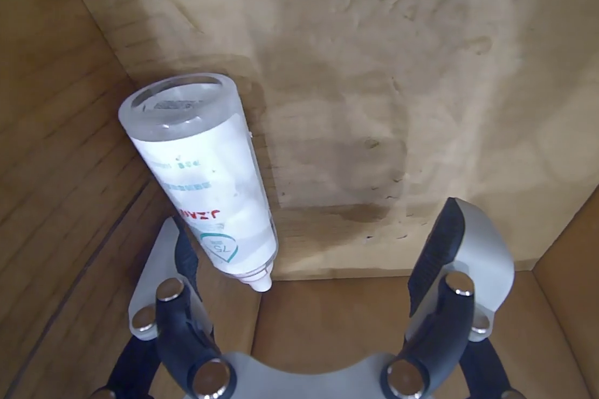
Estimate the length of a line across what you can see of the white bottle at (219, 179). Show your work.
True size ~ 4.0 cm
Opposite edges: (174, 206), (256, 158)
Apparent size = sqrt((256 - 174)**2 + (206 - 158)**2) = 95 px
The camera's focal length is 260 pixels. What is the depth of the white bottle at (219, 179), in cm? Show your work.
Depth = focal length * true size / apparent size = 260 * 4.0 / 95 = 10.9 cm
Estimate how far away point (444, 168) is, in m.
0.143
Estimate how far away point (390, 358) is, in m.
0.062
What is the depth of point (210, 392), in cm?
5.5
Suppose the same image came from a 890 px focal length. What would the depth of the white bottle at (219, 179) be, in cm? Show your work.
Depth = focal length * true size / apparent size = 890 * 4.0 / 95 = 37.5 cm
